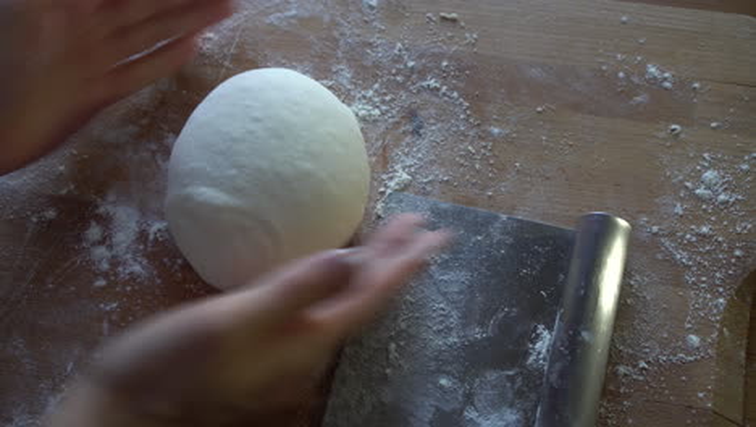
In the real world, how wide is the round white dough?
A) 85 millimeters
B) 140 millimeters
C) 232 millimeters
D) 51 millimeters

B

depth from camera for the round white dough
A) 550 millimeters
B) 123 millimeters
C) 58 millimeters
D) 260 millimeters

A

